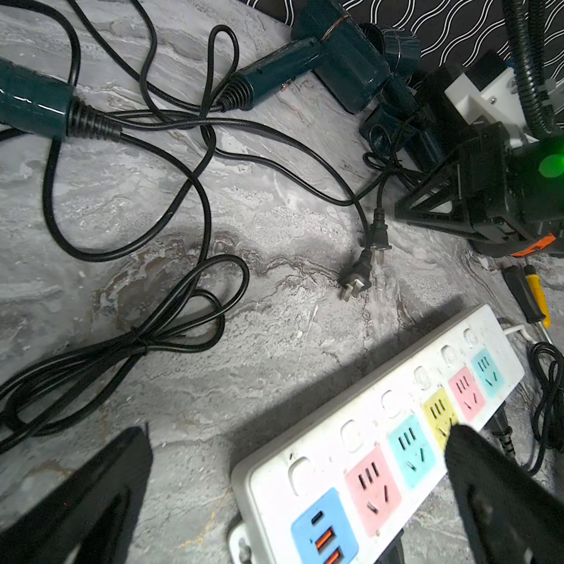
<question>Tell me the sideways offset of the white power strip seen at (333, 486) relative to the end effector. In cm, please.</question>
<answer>1.9 centimetres right</answer>
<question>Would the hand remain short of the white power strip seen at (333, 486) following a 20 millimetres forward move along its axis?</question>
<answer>yes</answer>
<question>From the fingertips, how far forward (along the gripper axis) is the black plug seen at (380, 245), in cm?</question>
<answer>22.2 centimetres</answer>
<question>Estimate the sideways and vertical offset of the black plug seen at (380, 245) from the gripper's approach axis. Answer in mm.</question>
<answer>79 millimetres right, 34 millimetres down</answer>
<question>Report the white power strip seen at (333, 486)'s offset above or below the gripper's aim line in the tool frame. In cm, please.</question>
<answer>10.2 centimetres down</answer>
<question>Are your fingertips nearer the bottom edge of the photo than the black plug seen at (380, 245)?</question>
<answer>yes</answer>
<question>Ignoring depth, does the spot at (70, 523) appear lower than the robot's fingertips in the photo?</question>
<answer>yes</answer>
